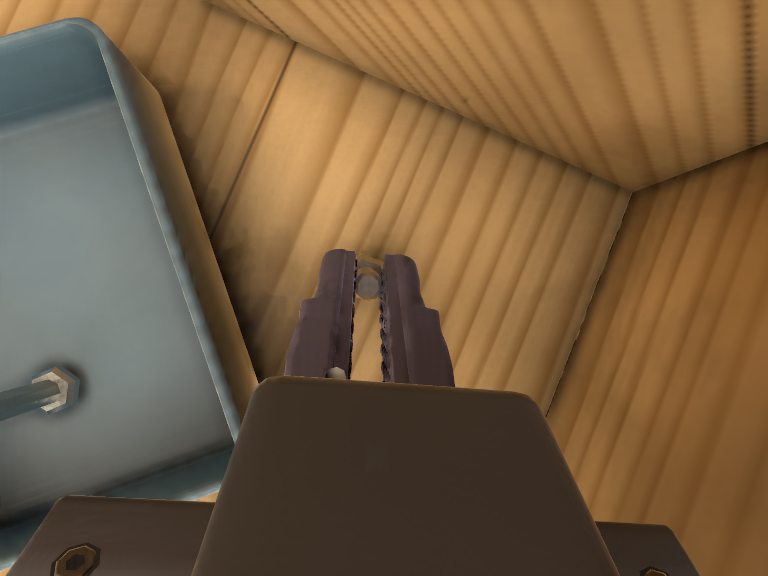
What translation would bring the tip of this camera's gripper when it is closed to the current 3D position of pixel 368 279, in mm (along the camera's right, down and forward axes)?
(0, 2, -10)

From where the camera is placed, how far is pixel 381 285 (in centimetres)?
15.7

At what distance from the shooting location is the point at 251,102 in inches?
8.02

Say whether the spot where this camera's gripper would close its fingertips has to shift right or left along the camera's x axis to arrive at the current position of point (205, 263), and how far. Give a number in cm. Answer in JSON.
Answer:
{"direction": "left", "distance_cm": 6.2}

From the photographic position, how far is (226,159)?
7.96 inches

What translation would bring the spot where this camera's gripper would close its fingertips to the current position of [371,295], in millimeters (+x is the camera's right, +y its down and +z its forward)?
(1, 8, -10)

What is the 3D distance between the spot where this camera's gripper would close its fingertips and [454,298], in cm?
5.5

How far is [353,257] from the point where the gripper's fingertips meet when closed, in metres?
0.012

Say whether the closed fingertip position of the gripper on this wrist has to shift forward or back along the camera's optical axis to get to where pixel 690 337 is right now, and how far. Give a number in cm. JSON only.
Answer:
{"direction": "back", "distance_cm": 2.2}

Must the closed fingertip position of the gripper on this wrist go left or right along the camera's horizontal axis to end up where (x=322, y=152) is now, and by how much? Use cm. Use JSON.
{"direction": "left", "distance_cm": 2.1}

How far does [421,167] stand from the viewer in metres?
0.209

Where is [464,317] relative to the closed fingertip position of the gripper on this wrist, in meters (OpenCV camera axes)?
(0.041, 0.018, 0.040)

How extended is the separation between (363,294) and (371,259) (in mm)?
28

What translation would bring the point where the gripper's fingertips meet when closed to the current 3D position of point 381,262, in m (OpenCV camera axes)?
(0.005, -0.005, 0.016)

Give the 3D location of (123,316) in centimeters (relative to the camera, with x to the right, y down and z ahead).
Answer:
(-10.8, 1.2, 19.4)

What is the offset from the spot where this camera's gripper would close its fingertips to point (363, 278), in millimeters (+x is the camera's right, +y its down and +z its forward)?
(-1, 2, -10)

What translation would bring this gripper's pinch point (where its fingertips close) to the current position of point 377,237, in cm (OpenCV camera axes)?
(0.3, -1.7, 3.8)

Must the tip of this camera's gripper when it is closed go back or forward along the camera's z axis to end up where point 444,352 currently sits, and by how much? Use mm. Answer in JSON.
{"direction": "back", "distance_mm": 55}
